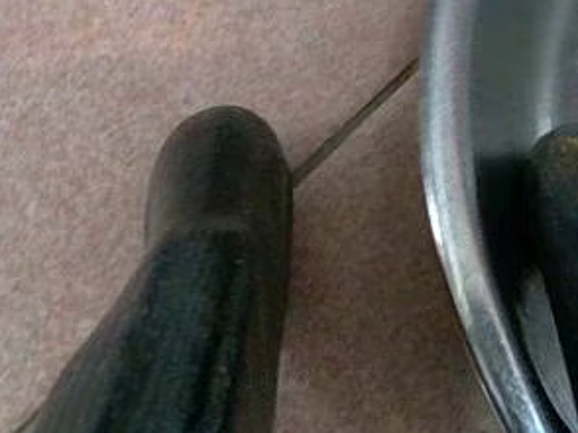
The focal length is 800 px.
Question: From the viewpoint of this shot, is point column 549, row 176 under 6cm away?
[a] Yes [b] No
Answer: b

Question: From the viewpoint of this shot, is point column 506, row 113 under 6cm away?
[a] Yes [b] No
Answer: b

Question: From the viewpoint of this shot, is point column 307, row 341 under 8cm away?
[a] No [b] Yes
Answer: a

